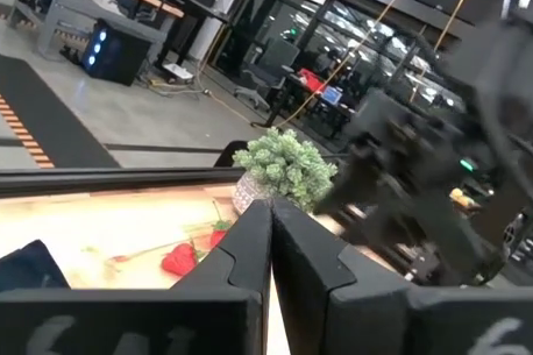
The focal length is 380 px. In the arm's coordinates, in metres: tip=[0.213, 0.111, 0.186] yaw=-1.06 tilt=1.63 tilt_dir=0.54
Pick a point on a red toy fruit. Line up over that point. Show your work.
Red toy fruit: at (180, 260)
Where the gripper would land: below the image
Offset right in the image ~ 0.030 m
Offset up in the image ~ 0.227 m
Image right, in the arm's axes = (cos(yaw), sin(yaw)) = (cos(-1.06), sin(-1.06)) = (0.489, -0.872)
Image up, in the arm's axes = (-sin(yaw), cos(yaw)) = (0.872, 0.489)
Move = offset right * image right + offset up * image up = 0.030 * (0.489, -0.872) + 0.227 * (0.872, 0.489) = (0.213, 0.085) m
Goal = tip + move = (0.213, 0.111) + (0.213, 0.085) = (0.426, 0.196) m
Length of the move = sqrt(0.213**2 + 0.085**2) = 0.229 m
Already lined up (within 0.02 m)? 0.229 >= 0.02, so no
